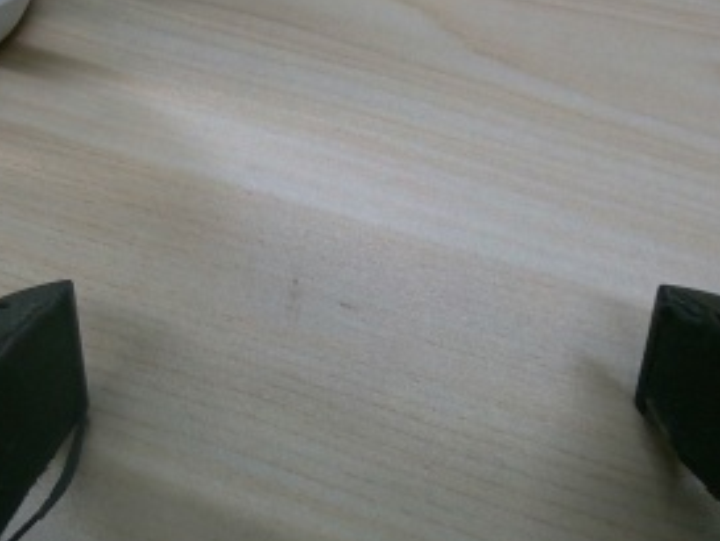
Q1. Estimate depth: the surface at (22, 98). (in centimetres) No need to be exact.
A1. 12

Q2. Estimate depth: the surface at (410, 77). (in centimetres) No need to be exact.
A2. 13

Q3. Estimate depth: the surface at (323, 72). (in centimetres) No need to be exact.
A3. 13

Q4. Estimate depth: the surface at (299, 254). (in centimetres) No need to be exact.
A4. 11

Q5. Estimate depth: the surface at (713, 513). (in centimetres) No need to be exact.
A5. 10

